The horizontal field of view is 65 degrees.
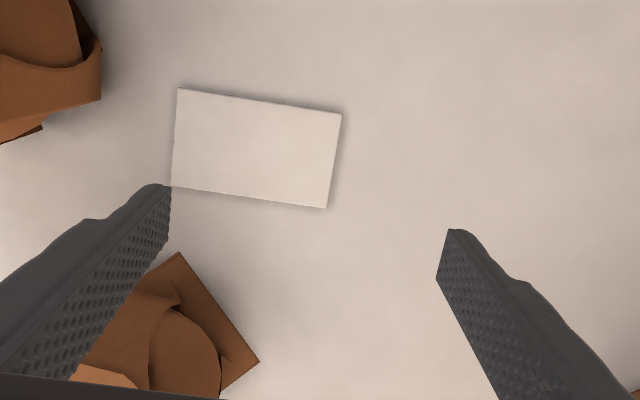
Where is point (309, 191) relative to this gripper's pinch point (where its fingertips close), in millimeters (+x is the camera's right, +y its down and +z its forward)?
(-4, -21, 203)

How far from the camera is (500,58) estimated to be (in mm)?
387

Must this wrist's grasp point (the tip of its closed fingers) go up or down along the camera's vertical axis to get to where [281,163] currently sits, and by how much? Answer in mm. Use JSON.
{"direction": "up", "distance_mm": 44}

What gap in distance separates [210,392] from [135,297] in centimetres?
9.9

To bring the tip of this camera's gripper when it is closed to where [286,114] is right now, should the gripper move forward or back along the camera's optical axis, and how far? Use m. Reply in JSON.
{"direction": "forward", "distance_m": 0.184}

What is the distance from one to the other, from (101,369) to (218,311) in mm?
139

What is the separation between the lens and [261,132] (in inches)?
15.58

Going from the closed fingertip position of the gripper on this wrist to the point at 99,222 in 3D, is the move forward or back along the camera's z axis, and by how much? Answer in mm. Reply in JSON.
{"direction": "back", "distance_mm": 53}

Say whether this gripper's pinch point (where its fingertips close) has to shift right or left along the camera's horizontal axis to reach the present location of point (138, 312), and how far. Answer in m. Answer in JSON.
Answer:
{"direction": "left", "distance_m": 0.133}

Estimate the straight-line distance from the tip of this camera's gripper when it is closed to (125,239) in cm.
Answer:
7.9

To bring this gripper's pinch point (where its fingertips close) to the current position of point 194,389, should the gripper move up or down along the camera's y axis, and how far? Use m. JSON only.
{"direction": "down", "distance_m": 0.122}

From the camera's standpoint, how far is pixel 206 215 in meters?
0.420

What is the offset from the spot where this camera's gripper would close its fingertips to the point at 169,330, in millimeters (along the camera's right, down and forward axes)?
(-107, 83, 163)

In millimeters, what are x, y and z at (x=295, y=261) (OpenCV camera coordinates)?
(-21, 53, 434)

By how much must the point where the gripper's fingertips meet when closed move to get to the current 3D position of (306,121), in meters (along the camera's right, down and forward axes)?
(-0.006, -0.076, 0.186)

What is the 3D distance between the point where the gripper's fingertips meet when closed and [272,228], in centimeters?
22.0

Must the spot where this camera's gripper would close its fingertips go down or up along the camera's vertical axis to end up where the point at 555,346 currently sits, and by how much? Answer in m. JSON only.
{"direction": "down", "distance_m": 0.023}

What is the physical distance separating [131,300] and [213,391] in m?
0.097

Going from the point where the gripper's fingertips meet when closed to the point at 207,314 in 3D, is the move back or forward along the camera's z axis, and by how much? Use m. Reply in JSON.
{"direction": "forward", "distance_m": 0.230}

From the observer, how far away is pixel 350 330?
455 mm
